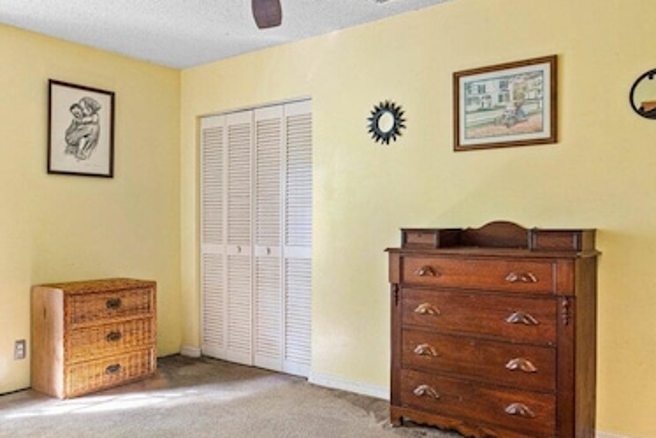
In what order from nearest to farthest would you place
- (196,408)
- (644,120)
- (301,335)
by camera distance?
(644,120)
(196,408)
(301,335)

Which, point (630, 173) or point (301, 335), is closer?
point (630, 173)

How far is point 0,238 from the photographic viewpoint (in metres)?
3.68

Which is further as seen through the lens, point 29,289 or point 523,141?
point 29,289

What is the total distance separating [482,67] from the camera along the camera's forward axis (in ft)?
10.8

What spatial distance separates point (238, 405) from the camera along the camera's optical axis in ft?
11.5

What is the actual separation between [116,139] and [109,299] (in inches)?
50.5

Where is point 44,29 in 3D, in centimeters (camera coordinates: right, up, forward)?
(-186, 124, 379)

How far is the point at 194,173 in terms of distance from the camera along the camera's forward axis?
15.8ft

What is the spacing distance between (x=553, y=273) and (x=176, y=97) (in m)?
3.43

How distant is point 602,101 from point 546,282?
0.97 metres

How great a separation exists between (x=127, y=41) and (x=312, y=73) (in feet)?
4.33

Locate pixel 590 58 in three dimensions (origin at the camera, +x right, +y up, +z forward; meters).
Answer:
(1.30, 0.80, 2.97)

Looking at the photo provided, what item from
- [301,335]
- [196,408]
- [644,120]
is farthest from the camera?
[301,335]

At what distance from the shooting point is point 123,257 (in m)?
4.46

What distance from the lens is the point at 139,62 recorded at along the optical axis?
15.0ft

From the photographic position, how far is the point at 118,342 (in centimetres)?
388

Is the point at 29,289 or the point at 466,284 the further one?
the point at 29,289

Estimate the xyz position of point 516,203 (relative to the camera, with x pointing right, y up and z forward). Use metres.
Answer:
(1.01, 0.08, 3.19)

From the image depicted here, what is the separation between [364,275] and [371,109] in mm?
1063

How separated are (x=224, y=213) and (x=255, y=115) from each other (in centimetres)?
82

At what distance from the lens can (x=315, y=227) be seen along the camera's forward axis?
404 cm

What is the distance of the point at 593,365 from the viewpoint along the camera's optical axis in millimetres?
2914
